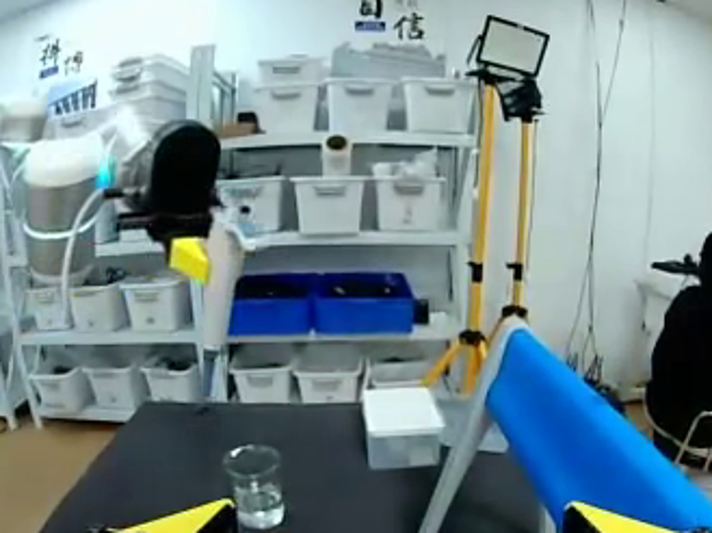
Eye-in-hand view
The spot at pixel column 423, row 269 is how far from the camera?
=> Measured from the camera, the spot at pixel column 423, row 269 is 2.454 m away.
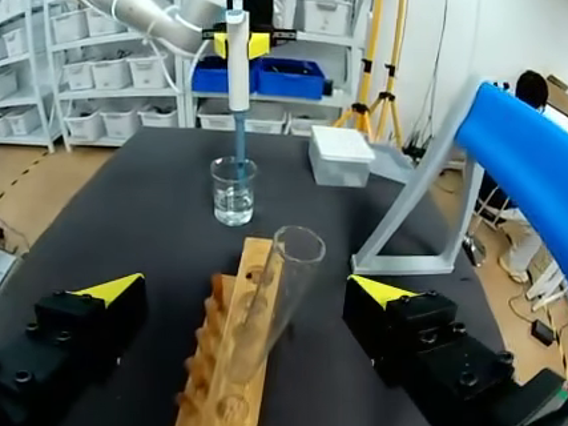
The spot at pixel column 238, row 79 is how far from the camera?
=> Measured from the camera, the spot at pixel column 238, row 79 is 0.291 m away.
